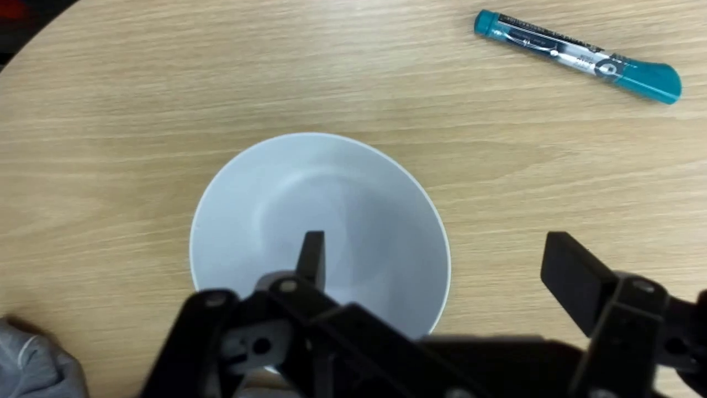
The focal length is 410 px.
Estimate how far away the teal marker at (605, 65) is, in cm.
26.0
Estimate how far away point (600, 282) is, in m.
0.125
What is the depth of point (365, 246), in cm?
30.5
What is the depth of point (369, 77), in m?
0.294
